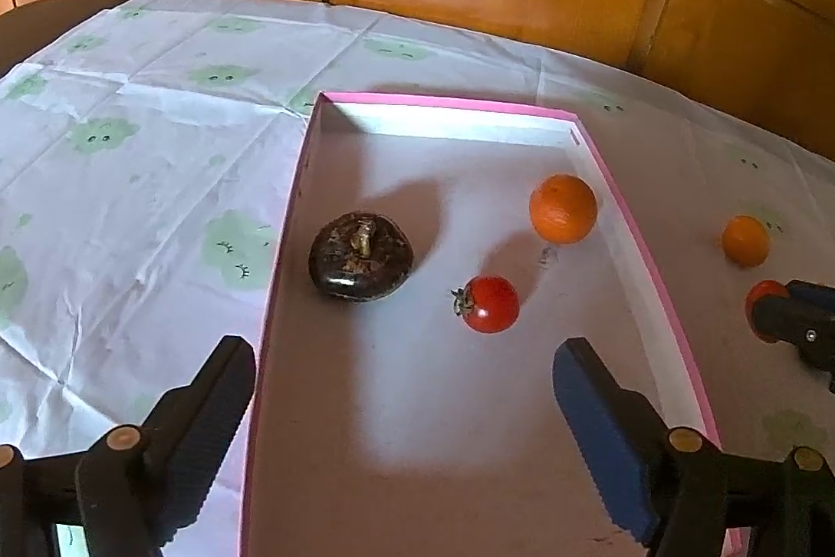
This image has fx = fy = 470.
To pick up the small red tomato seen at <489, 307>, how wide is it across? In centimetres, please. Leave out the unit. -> 3.0
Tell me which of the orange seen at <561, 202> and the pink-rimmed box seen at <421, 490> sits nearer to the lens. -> pink-rimmed box
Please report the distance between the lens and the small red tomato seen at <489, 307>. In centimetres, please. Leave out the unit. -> 20.3
